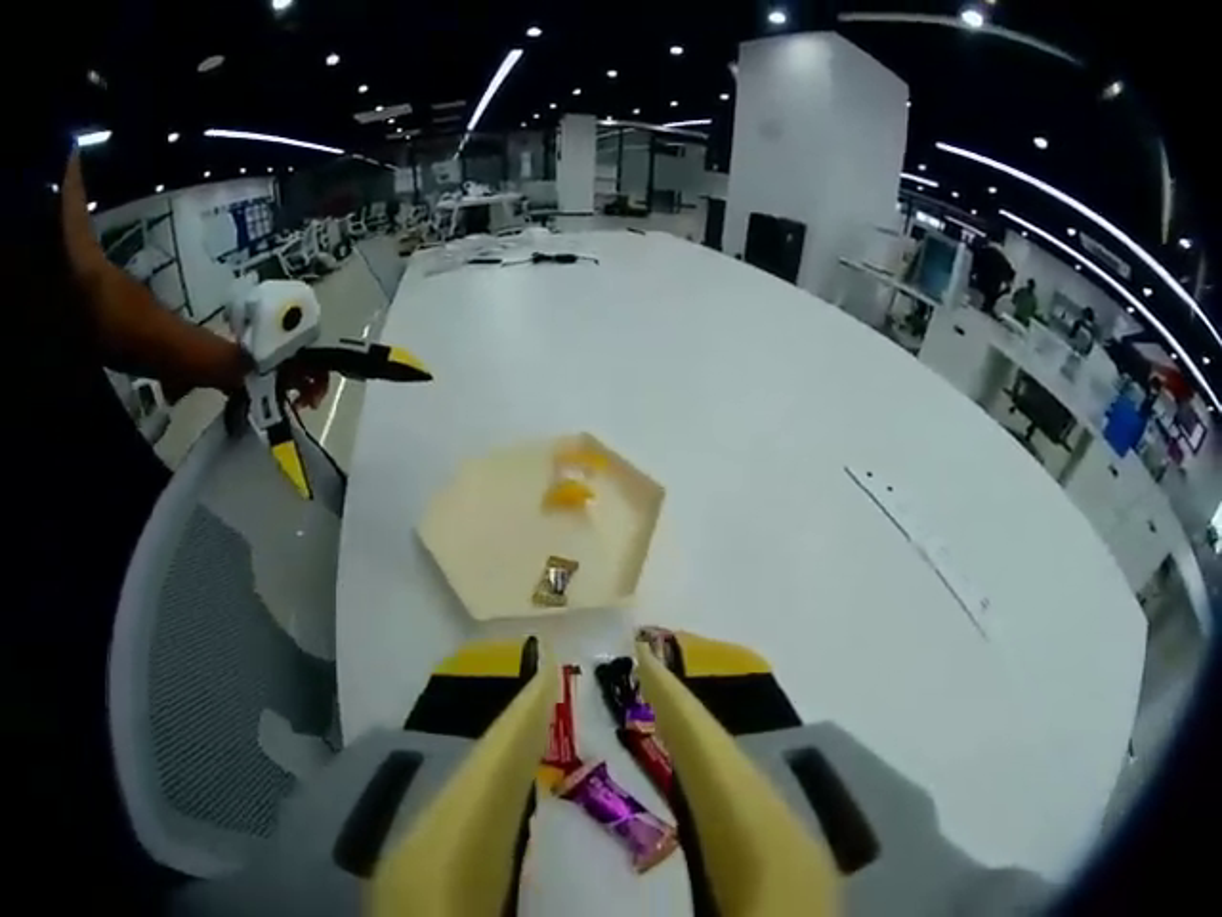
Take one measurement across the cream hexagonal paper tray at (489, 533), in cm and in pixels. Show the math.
Physical size ≈ 20.9 cm
Edge pixels: (424, 543), (658, 511)
Size in the image = √((658 - 424)² + (543 - 511)²) = 236 px
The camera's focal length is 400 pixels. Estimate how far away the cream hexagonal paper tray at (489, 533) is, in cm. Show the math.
Depth = focal length × physical size / size in the image = 400 × 20.9 / 236 = 35.4 cm
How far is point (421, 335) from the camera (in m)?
0.70
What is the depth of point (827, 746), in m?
0.05
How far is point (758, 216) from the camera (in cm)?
226.6
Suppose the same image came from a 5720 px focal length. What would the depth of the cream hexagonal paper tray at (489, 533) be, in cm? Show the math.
Depth = focal length × physical size / size in the image = 5720 × 20.9 / 236 = 506.6 cm
